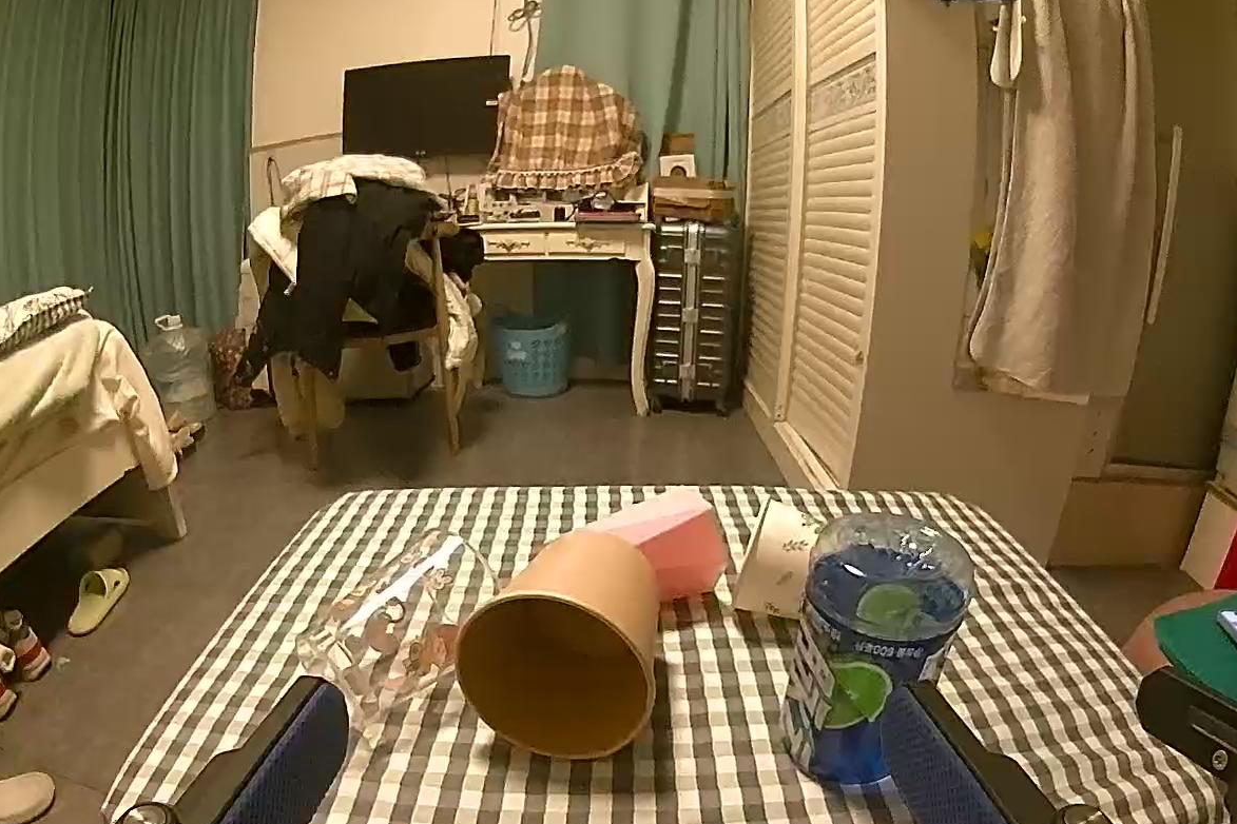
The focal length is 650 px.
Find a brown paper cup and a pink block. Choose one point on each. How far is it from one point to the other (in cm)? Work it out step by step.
Brown paper cup: pixel (553, 660), depth: about 32.6 cm
Pink block: pixel (676, 531), depth: about 37.1 cm
Offset across the image: about 9.3 cm
Depth offset = 37.1 - 32.6 = 4.5 cm
Straight-line distance = sqrt(offset across the image^2 + depth offset^2) = sqrt(9.3^2 + 4.5^2) = 10.3 cm
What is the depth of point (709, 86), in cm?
222.4
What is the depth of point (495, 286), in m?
2.59
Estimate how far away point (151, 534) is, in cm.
143.7
